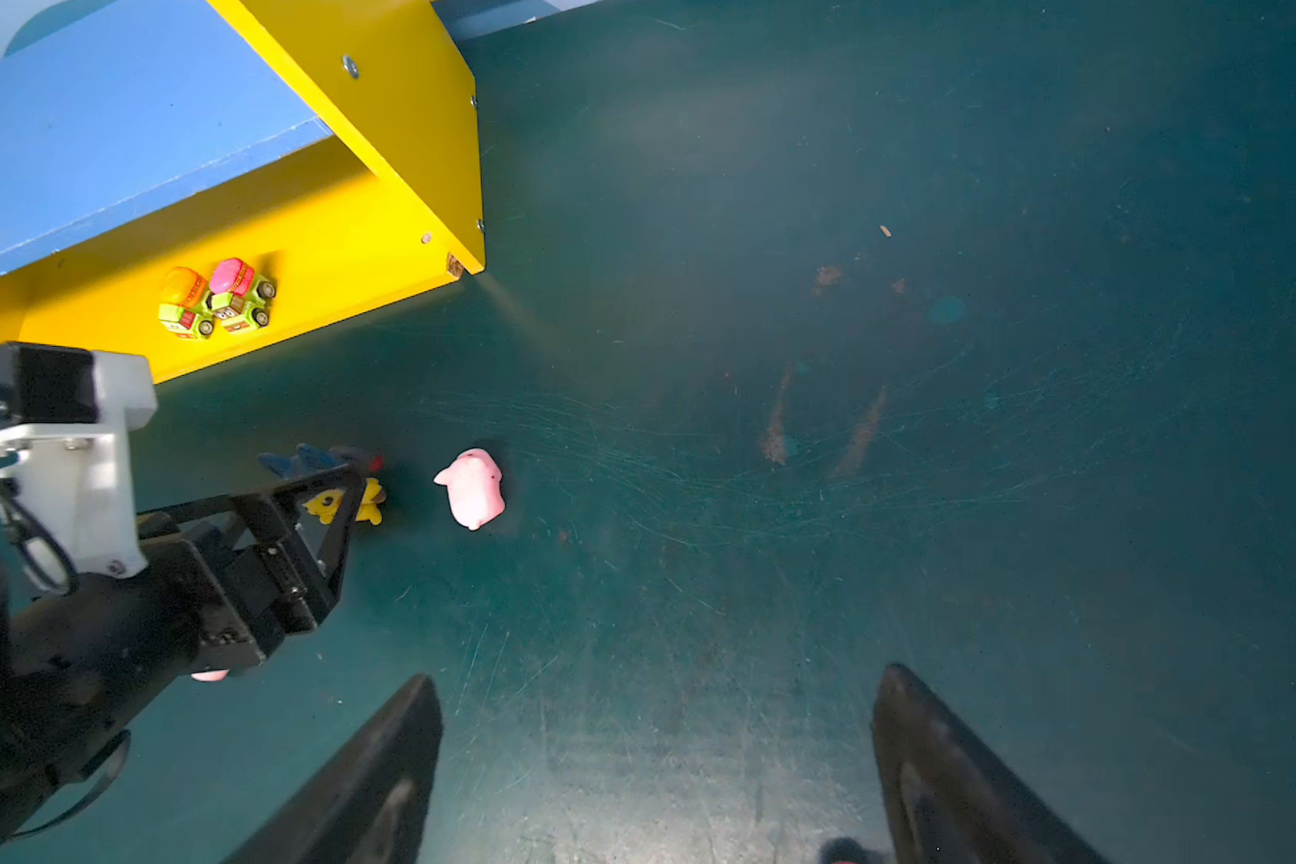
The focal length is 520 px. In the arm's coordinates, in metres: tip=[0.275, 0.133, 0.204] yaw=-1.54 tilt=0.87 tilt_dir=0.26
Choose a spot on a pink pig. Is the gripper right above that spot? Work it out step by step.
Pink pig: at (473, 477)
Spot straight below the gripper: (736, 648)
Error right in the image: about -0.149 m
Error up in the image: about 0.091 m
Image right, in the arm's axes = (cos(yaw), sin(yaw)) = (cos(-1.54), sin(-1.54)) = (0.031, -1.000)
Image up, in the arm's axes = (-sin(yaw), cos(yaw)) = (1.000, 0.031)
Move = error right * image right + error up * image up = -0.149 * (0.031, -1.000) + 0.091 * (1.000, 0.031) = (0.086, 0.152) m
New position = tip + move = (0.275, 0.133) + (0.086, 0.152) = (0.361, 0.285) m
Length of the move = sqrt(0.086^2 + 0.152^2) = 0.175 m
Lined up (within 0.02 m)? 0.175 >= 0.02, so no
